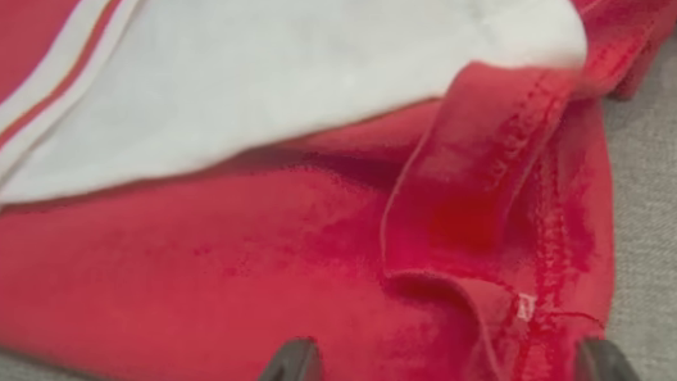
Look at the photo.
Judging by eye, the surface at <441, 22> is 5.3 inches from the camera.
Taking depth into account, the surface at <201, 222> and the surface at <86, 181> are 1.1 inches apart.
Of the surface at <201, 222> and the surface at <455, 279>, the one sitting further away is the surface at <201, 222>.
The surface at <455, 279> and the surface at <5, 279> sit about 3.6 inches from each other.
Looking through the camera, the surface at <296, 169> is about 5.5 inches away.
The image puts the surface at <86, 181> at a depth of 5.6 inches.
